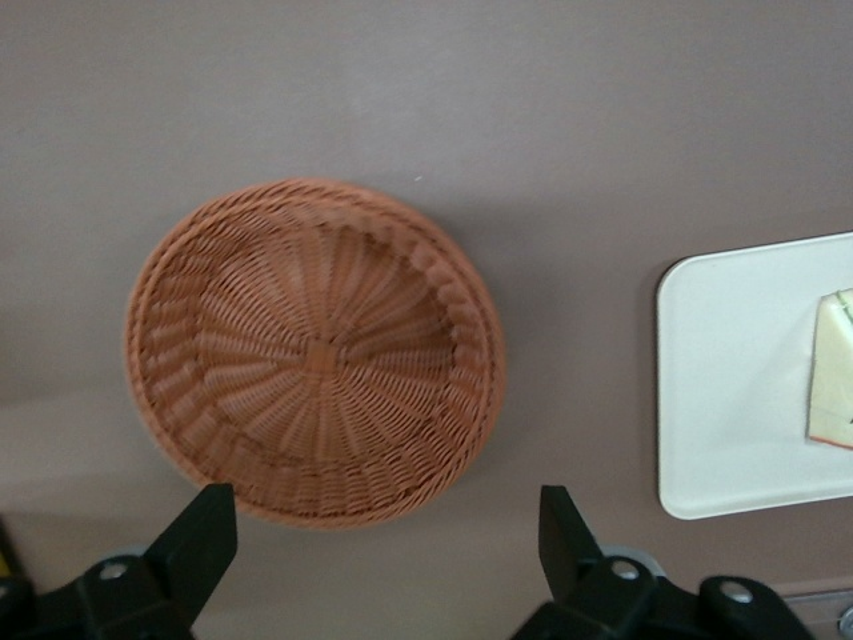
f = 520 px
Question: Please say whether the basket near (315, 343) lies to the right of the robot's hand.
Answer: No.

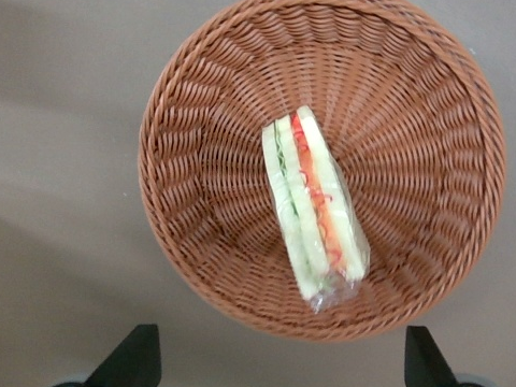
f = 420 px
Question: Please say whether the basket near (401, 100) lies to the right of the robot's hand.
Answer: Yes.

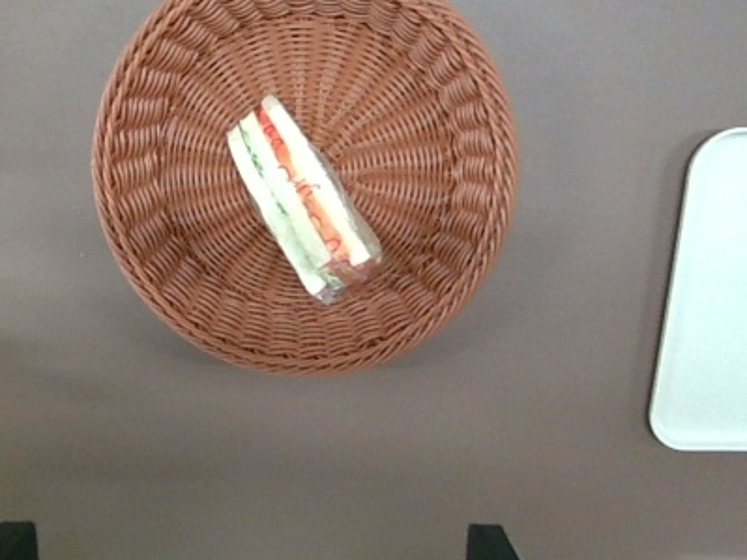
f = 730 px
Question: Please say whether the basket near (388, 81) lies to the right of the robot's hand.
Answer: Yes.

